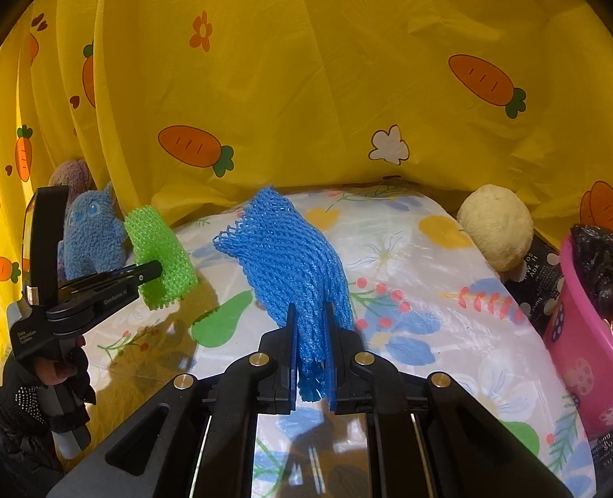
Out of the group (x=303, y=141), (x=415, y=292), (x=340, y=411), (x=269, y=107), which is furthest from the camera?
(x=303, y=141)

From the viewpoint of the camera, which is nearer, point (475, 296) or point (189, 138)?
point (475, 296)

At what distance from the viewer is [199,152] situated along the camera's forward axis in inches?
16.62

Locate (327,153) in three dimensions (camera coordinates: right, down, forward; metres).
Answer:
(0.031, -0.142, 0.349)

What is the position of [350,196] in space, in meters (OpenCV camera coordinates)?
(0.070, -0.083, 0.382)

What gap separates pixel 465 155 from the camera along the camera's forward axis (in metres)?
0.349

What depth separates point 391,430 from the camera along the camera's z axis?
4.6 centimetres

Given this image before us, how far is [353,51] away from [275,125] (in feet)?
0.519

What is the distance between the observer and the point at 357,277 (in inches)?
10.40

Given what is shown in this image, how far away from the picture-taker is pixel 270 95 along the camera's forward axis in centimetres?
29.9

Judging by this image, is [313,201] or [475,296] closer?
[475,296]

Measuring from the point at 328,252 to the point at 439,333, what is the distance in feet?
0.421

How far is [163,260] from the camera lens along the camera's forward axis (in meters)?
0.231

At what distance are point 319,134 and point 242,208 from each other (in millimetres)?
194

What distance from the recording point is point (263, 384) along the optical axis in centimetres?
7.0

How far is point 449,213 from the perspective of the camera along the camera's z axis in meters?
0.395

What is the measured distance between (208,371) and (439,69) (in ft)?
1.749
